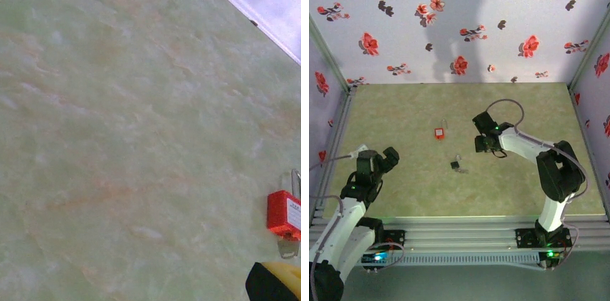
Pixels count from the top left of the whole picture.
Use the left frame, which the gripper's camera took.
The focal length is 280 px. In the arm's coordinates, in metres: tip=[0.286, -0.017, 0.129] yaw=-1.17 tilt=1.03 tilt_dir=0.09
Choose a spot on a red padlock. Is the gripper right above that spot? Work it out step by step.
Red padlock: pixel (286, 213)
Going straight down, the gripper lands at: (38, 278)
Offset right in the image ≈ 0.249 m
Offset up in the image ≈ 0.075 m
Image right, in the arm's axes = (cos(yaw), sin(yaw)) = (cos(-1.17), sin(-1.17)) = (0.390, -0.921)
Image up, in the arm's axes = (-sin(yaw), cos(yaw)) = (0.921, 0.390)
Move = offset right * image right + offset up * image up = 0.249 * (0.390, -0.921) + 0.075 * (0.921, 0.390) = (0.166, -0.200) m
Target = tip + move = (0.286, -0.017) + (0.166, -0.200) = (0.452, -0.217) m
Distance to move = sqrt(0.166^2 + (-0.200)^2) = 0.260 m
Lined up (within 0.02 m)? 0.260 >= 0.02, so no
